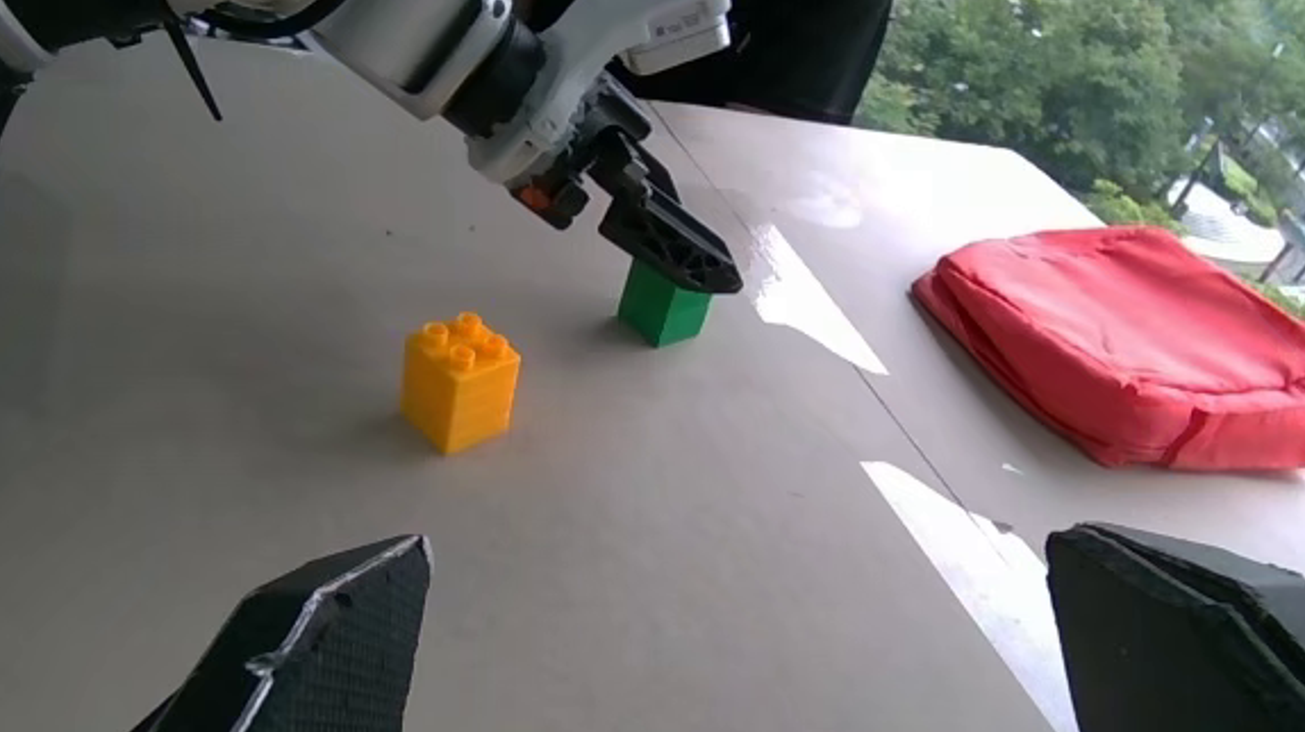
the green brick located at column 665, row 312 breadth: 42 millimeters.
